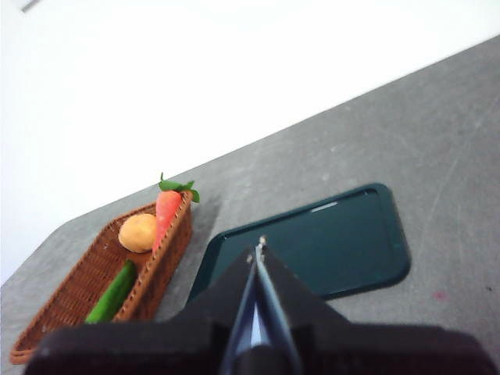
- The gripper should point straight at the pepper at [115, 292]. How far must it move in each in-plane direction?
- Left: 0.196 meters / down: 0.244 meters
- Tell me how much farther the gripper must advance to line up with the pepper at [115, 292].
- ~0.302 meters
